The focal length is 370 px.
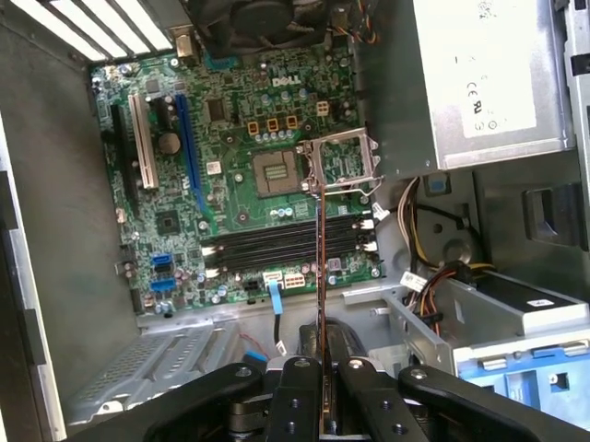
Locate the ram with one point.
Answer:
(322, 268)

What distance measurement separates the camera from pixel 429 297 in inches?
13.19

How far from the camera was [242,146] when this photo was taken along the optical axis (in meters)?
0.347

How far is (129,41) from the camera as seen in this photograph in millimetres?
313

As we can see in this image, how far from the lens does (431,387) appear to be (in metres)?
0.105

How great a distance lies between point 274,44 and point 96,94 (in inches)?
7.13

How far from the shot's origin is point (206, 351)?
29.5 cm

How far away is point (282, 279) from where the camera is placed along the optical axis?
0.350 metres

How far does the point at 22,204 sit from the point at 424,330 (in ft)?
0.917

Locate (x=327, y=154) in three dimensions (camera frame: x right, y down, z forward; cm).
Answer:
(3.0, -6.8, 34.8)

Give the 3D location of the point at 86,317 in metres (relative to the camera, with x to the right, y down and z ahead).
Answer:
(-0.164, 0.072, 0.282)

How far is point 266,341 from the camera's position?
1.221 feet

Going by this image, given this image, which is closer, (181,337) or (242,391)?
(242,391)

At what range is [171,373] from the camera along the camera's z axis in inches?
10.11

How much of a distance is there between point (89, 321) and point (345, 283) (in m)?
0.224

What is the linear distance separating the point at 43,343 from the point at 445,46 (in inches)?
11.15

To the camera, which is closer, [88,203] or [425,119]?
[425,119]

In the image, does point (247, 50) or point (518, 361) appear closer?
point (518, 361)
